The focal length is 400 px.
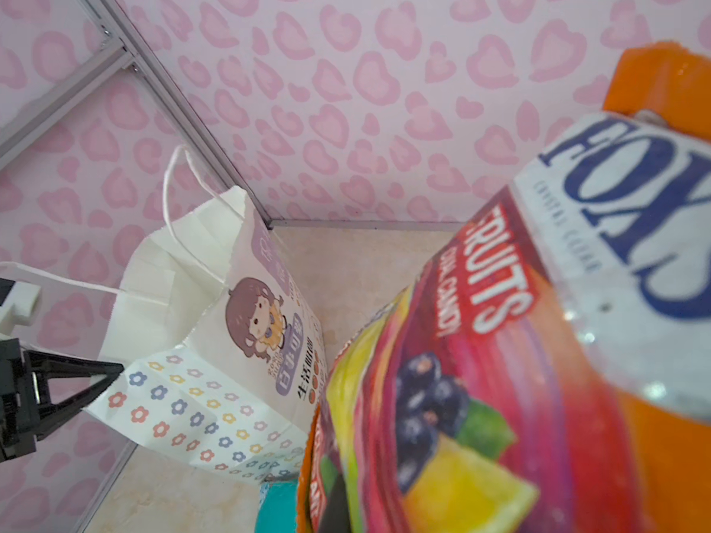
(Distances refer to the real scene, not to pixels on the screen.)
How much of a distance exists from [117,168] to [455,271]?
2.486 feet

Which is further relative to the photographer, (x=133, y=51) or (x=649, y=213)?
(x=133, y=51)

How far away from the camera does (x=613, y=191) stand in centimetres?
7.1

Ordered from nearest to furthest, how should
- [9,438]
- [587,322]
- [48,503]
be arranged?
[587,322]
[9,438]
[48,503]

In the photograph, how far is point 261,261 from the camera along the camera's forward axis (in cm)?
43.1

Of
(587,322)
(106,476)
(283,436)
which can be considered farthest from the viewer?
(106,476)

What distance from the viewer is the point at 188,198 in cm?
80.1

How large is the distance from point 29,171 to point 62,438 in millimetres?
391

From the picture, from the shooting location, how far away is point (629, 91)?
8.3cm

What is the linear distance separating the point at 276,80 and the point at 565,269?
0.647 meters

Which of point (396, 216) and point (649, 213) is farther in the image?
point (396, 216)

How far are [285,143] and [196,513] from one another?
0.563 m

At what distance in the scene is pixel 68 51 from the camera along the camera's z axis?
622 millimetres

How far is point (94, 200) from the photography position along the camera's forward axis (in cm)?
66.7

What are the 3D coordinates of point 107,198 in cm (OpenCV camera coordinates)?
(-41.6, -10.6, 68.4)

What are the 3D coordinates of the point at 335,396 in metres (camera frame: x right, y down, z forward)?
(-0.005, 0.030, 0.098)

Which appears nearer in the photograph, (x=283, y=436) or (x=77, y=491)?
(x=283, y=436)

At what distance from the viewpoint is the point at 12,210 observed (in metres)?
0.584

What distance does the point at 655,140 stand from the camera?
7.1cm

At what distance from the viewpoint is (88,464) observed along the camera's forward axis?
679mm

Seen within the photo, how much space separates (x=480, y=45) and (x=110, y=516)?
791mm

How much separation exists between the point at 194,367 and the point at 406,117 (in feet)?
1.397

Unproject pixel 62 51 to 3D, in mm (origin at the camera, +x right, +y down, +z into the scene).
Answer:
(-439, -303, 616)
